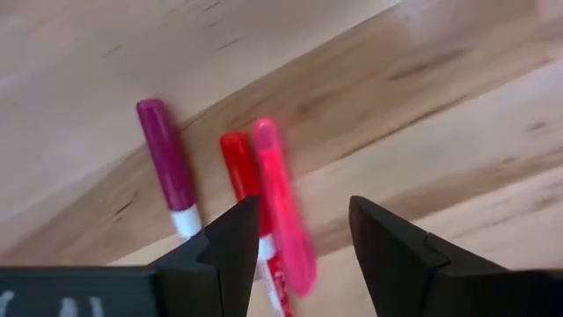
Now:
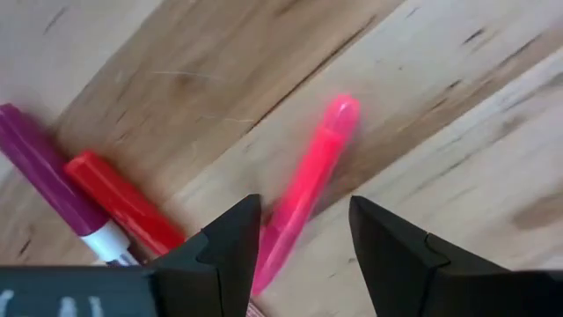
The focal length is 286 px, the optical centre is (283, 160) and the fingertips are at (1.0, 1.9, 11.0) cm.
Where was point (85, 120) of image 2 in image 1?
[214, 122]
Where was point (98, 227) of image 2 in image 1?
[184, 207]
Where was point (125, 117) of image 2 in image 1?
[248, 125]
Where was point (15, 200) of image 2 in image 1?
[134, 168]
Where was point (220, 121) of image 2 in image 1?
[322, 145]
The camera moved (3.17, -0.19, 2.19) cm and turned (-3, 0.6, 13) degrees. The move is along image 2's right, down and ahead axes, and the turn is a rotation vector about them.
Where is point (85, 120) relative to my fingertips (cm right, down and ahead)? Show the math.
Same point in image 1: (214, 122)
Lens distortion: small
Corrected for the turn = (214, 122) rotated by (3, -0.6, -13) degrees = (202, 124)
Disparity in x = 202 - 85 = 117 px
Pixels from centre = 202 - 283 = -81 px
Depth = (focal length × move right - pixels from centre × move ahead) / disparity = (286 × 3.17 - (-81) × 2.19) / 117 = (906.62 - (-177.39)) / 117 = 1084.01 / 117 = 9.3 cm
Right of the camera = (x - centre x) × depth / focal length = (85 - 283) × 9.3 / 286 = -6.4 cm
Down from the camera = (y - centre y) × depth / focal length = (120 - 160) × 9.3 / 286 = -1.3 cm
Offset = (right, down, depth) - fingertips = (-6.4, -1.3, 9.3) - (1.0, 1.9, 11.0) = (-7.4, -3.2, -1.7) cm
If I closed now, would that point be between the fingertips? no
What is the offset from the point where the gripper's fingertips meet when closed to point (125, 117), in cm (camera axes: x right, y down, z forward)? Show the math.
Same point in image 1: (248, 125)
Lens distortion: small
Corrected for the turn = (248, 125) rotated by (3, -0.6, -13) degrees = (236, 119)
Disparity in x = 236 - 125 = 111 px
Pixels from centre = 236 - 283 = -47 px
Depth = (focal length × move right - pixels from centre × move ahead) / disparity = (286 × 3.17 - (-47) × 2.19) / 111 = (906.62 - (-102.93)) / 111 = 1009.55 / 111 = 9.1 cm
Right of the camera = (x - centre x) × depth / focal length = (125 - 283) × 9.1 / 286 = -5.0 cm
Down from the camera = (y - centre y) × depth / focal length = (117 - 160) × 9.1 / 286 = -1.4 cm
Offset = (right, down, depth) - fingertips = (-5.0, -1.4, 9.1) - (1.0, 1.9, 11.0) = (-6.0, -3.3, -1.9) cm
If I closed now, would that point be between the fingertips? no
